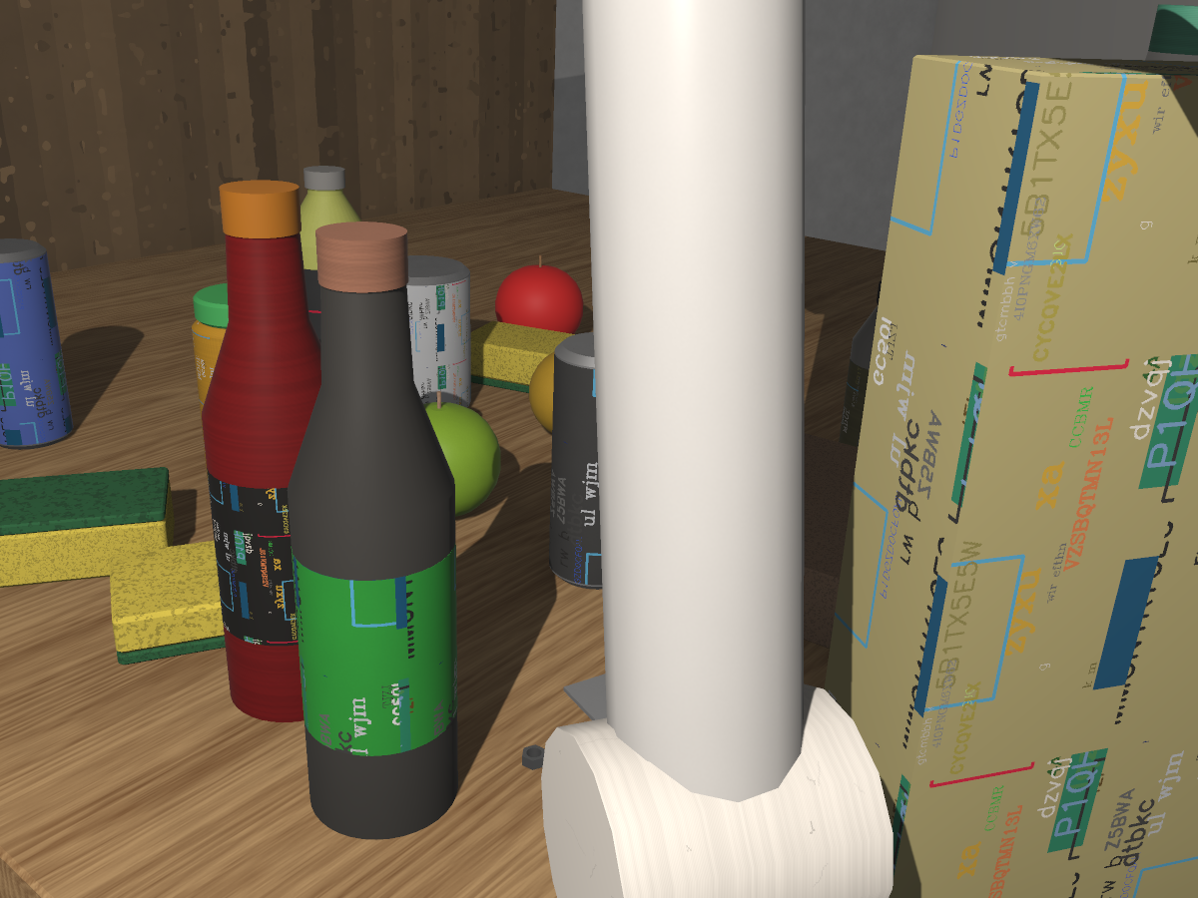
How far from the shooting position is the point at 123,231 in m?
1.233

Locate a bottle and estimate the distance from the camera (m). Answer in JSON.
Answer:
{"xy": [373, 557], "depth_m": 0.390}

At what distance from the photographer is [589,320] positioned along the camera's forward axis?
110.0cm

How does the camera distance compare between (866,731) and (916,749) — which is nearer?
(916,749)

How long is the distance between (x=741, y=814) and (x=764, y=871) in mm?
14

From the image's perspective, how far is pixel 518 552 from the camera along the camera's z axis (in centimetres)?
65.8

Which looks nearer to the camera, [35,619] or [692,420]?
[692,420]

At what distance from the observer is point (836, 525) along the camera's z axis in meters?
0.615

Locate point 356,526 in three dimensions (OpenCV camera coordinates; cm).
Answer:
(-8.3, 2.6, 38.5)

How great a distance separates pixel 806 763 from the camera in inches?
10.63

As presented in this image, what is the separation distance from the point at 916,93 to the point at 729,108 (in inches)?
4.53

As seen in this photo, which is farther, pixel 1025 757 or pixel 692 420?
pixel 1025 757

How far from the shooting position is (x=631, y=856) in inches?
9.81

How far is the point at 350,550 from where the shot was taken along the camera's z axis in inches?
15.29

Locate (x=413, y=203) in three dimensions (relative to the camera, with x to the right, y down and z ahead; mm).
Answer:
(-255, -339, 1554)

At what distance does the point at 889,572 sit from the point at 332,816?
0.775 ft

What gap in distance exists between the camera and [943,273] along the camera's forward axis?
315mm

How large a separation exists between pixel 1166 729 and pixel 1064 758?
4.0 cm
